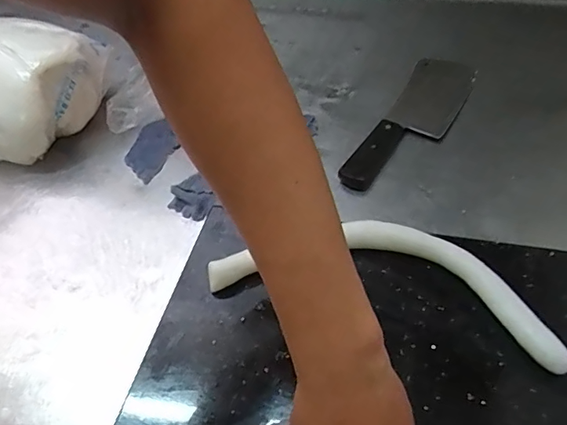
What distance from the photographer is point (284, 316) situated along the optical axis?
0.27m

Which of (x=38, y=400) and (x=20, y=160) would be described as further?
(x=20, y=160)

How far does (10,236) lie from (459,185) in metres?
0.53

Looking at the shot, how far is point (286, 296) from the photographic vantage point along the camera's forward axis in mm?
262

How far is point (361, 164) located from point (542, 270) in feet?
0.76

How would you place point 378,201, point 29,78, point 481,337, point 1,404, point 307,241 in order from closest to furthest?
point 307,241
point 481,337
point 1,404
point 378,201
point 29,78

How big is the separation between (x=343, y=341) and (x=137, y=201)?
406mm

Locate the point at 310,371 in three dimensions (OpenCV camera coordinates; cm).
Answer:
(1.5, 9.0, 26.7)

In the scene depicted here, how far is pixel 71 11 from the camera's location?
0.785ft

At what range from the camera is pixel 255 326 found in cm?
44.6

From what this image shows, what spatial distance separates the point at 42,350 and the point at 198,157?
1.090 feet

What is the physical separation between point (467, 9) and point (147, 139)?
60.8 centimetres

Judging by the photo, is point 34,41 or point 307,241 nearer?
point 307,241

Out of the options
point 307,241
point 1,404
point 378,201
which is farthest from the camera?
point 378,201

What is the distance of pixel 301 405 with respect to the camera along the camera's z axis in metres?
0.27

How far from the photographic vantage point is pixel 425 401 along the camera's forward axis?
1.278ft

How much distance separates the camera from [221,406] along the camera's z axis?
1.333 ft

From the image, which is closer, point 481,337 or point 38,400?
point 481,337

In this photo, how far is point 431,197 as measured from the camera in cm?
54.4

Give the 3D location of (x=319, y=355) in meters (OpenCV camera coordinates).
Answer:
(0.020, 0.080, 0.263)

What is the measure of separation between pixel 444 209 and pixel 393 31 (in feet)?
1.41

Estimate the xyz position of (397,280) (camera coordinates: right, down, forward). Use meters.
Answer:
(0.112, 0.067, 0.458)

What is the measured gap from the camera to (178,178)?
1.969 ft
